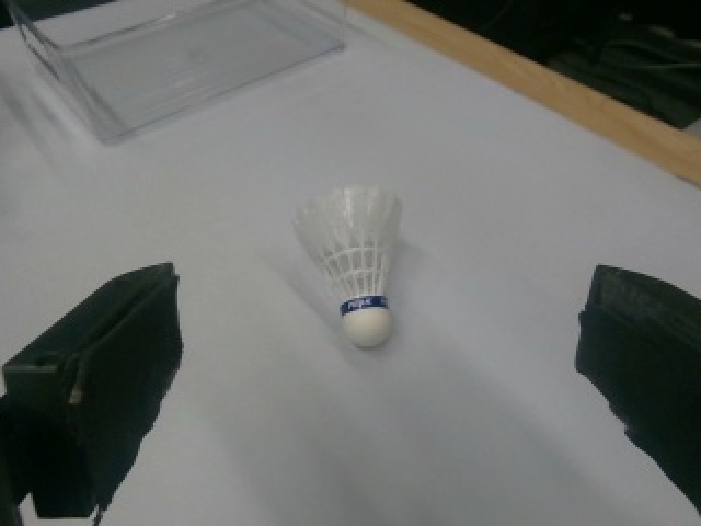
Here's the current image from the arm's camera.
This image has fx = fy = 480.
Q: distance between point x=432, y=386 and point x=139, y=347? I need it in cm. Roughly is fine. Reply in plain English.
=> Point x=432, y=386 and point x=139, y=347 sit about 19 cm from each other.
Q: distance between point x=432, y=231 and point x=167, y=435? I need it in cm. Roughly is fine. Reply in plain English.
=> Point x=432, y=231 and point x=167, y=435 sit about 20 cm from each other.
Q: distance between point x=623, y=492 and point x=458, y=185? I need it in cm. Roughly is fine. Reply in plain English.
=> Point x=623, y=492 and point x=458, y=185 sit about 21 cm from each other.
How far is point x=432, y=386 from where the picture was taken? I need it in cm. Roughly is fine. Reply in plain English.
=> Looking through the camera, point x=432, y=386 is about 24 cm away.
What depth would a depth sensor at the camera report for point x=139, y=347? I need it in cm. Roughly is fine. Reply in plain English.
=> The photo places point x=139, y=347 at a depth of 7 cm.
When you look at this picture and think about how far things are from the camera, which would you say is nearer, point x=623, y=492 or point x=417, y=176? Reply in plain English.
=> Between point x=623, y=492 and point x=417, y=176, the one closer to the camera is point x=623, y=492.
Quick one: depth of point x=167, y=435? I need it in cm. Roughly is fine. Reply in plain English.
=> Along the camera's viewing axis, point x=167, y=435 is 22 cm out.
